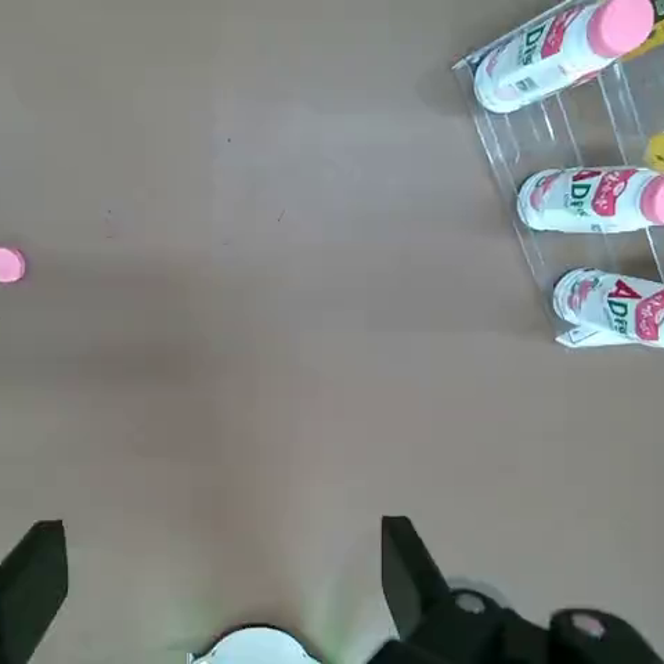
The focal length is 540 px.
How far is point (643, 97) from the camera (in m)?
0.523
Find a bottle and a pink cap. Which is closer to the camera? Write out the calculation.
Bottle: at (570, 199), depth ~ 50.6 cm
Pink cap: at (620, 26), depth ~ 38.7 cm
Comparison: 38.7 < 50.6
Closer to the camera: pink cap
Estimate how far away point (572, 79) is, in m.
0.443
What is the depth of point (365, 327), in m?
0.635
